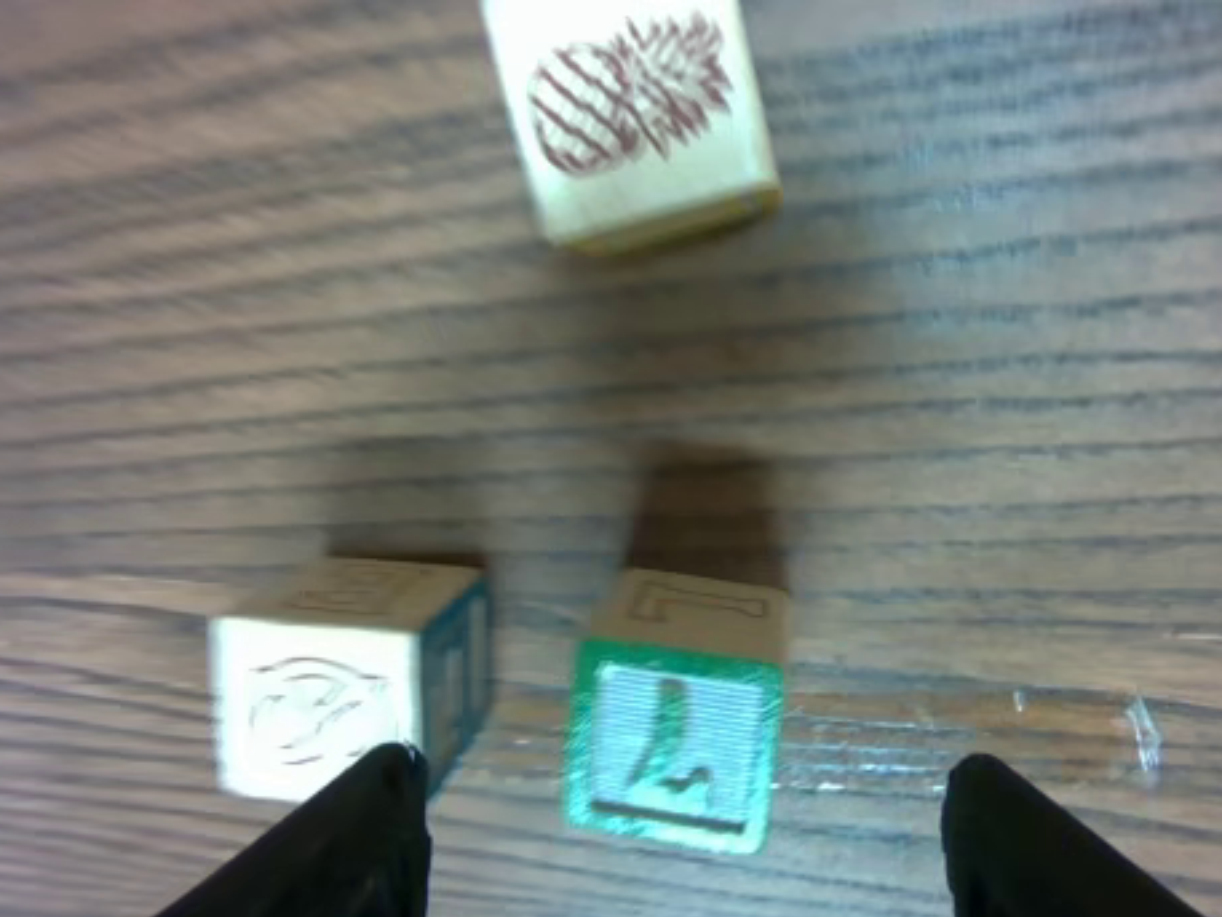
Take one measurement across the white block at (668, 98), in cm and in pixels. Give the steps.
Actual span: about 3.0 cm
Opposite edges: (516, 135), (755, 78)
Span in pixels = sqrt((755 - 516)^2 + (135 - 78)^2) = 246 px
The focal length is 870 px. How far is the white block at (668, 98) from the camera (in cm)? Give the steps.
Depth = focal length * actual span / span in pixels = 870 * 3.0 / 246 = 10.6 cm
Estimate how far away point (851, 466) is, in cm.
14.0
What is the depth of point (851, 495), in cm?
14.1
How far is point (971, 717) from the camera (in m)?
0.147
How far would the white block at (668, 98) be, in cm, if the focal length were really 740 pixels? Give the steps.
Depth = focal length * actual span / span in pixels = 740 * 3.0 / 246 = 9.0 cm
